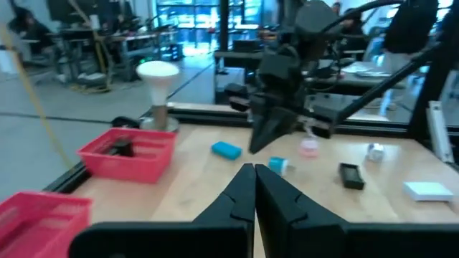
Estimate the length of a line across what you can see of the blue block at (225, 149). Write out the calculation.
Real size ≈ 6.6 cm
Opposite edges: (212, 145), (239, 155)
Apparent size = √((239 - 212)² + (155 - 145)²) = 29 px
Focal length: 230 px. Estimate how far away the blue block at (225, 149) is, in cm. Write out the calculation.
Depth = focal length × real size / apparent size = 230 × 6.6 / 29 = 52.3 cm
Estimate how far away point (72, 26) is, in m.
3.458
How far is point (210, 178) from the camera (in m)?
0.439
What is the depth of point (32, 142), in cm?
223.6
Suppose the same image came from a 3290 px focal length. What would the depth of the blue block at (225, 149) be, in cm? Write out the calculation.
Depth = focal length × real size / apparent size = 3290 × 6.6 / 29 = 748.8 cm
